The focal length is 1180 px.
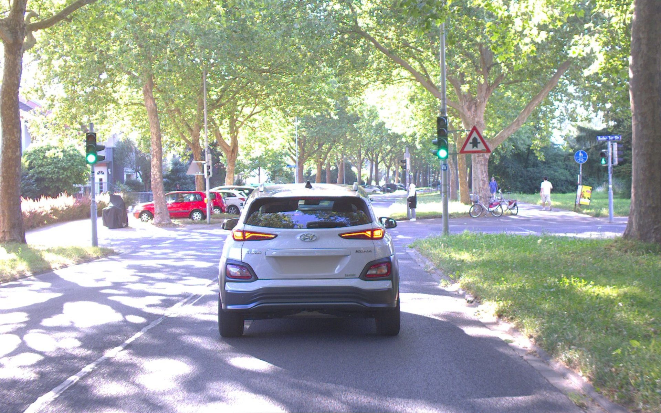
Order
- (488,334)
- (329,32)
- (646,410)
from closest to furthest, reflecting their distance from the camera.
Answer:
(646,410) < (488,334) < (329,32)

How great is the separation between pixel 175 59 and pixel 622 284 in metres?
34.2

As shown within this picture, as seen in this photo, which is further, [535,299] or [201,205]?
[201,205]

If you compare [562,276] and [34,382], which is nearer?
[34,382]

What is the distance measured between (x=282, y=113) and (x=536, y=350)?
59959 mm

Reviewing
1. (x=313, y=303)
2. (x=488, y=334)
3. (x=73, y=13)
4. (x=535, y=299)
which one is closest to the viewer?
(x=313, y=303)

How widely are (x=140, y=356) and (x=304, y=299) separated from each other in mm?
1616

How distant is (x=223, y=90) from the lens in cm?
6618

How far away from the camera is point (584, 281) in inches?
619

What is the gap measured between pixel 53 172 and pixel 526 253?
50.6 meters

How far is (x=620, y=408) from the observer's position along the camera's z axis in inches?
310

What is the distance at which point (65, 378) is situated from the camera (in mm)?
9800

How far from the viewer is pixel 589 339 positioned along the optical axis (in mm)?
10384

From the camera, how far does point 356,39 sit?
155ft

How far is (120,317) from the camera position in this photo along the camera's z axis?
567 inches

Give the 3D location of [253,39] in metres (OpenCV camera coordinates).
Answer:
(-3.34, -7.24, 52.79)

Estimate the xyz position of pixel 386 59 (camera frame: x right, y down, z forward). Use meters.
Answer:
(2.90, -7.04, 58.40)

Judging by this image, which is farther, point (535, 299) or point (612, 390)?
point (535, 299)

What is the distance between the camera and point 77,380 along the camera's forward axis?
954 cm

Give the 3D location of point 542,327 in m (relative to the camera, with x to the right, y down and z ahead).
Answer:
(2.13, 1.23, 11.69)

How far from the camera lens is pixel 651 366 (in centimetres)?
870

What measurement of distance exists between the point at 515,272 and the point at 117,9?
23.1 m

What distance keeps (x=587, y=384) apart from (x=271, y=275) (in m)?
3.38
